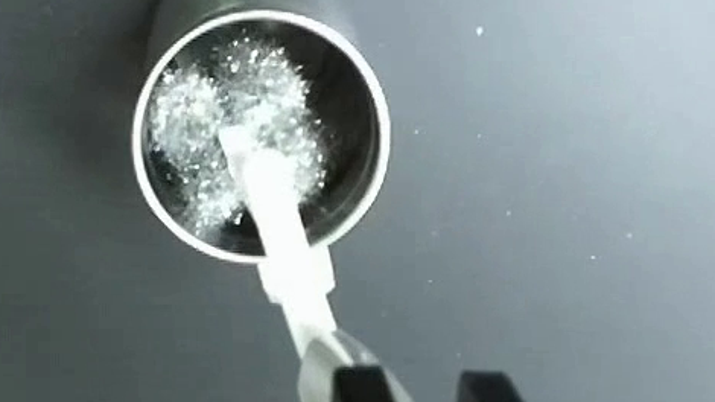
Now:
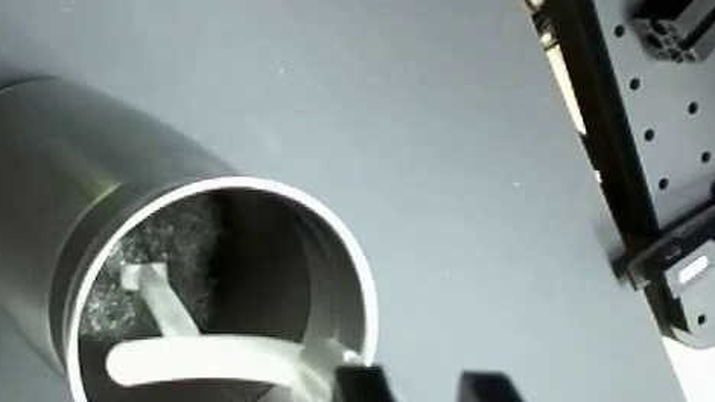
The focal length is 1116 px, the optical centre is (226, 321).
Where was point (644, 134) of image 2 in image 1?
out of view
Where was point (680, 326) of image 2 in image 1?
out of view
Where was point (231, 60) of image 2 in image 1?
out of view
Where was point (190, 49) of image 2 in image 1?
out of view
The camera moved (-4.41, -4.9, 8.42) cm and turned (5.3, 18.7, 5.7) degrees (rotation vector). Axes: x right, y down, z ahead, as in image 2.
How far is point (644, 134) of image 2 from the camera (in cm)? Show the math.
In image 1: out of view, so can't triangulate
Estimated depth: about 59.8 cm
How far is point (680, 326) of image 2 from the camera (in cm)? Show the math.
In image 1: out of view, so can't triangulate
Estimated depth: about 65.5 cm
